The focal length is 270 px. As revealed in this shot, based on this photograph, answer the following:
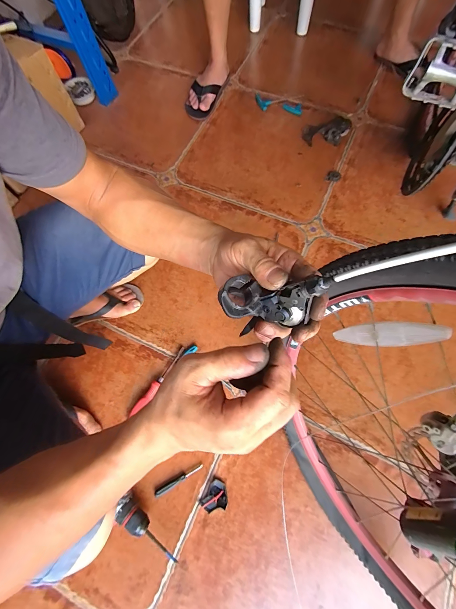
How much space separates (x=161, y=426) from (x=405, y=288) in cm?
25.2

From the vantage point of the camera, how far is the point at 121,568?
522 mm

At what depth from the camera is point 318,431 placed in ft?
1.961

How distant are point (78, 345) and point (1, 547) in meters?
0.431

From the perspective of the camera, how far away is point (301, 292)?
0.633ft

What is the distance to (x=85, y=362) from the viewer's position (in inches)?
26.26

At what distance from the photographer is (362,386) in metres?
0.628

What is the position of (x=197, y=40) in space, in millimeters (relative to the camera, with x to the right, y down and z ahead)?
(-124, -1062, 1070)

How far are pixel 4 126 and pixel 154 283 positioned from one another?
0.520m

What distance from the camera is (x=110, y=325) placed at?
697 mm

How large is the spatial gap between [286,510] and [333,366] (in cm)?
31.9

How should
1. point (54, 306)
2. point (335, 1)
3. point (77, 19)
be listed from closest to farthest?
point (54, 306) → point (77, 19) → point (335, 1)

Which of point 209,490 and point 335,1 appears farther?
point 335,1

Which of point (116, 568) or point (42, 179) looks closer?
point (42, 179)

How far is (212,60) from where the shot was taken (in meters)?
0.869

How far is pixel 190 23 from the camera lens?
1.110m

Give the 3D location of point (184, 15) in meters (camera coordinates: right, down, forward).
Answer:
(-0.187, -1.224, 1.126)

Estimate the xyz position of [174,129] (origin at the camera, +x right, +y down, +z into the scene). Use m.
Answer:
(-0.182, -0.599, 0.907)

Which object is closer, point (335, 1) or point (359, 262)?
point (359, 262)

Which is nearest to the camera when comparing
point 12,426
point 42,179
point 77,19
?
point 42,179

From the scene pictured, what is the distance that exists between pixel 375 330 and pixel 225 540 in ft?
1.746

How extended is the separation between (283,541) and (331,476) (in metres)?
0.159

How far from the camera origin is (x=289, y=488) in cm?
56.0
